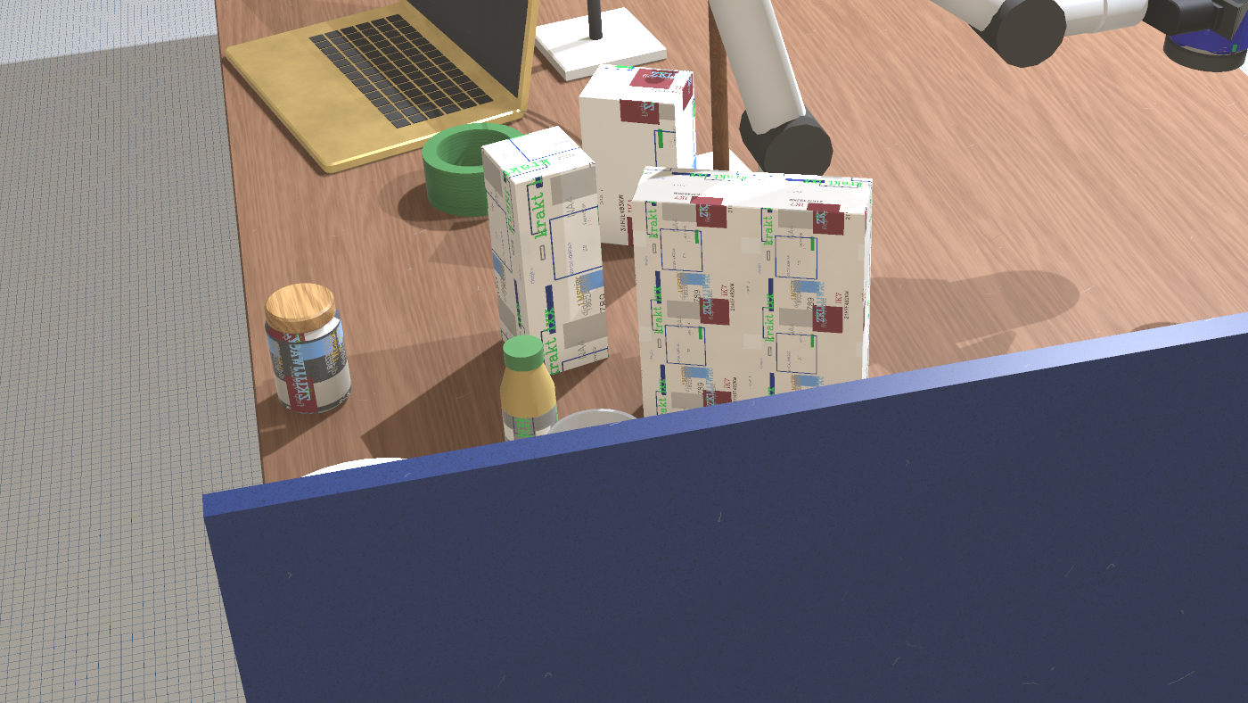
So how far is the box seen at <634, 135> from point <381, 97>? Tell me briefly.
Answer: 0.43 metres
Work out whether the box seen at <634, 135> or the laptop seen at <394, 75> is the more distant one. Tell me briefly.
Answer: Looks like the laptop.
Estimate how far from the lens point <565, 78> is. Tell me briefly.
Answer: 2.08 metres.
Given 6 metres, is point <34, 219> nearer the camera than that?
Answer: Yes.
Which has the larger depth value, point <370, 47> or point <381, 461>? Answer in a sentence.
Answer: It's point <370, 47>.
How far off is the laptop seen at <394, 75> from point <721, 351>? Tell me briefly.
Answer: Roughly 0.74 metres.
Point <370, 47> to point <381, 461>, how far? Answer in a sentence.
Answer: That's roughly 0.78 metres.
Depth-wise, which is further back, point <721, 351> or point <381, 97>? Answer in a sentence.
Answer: Point <381, 97> lies farther out.
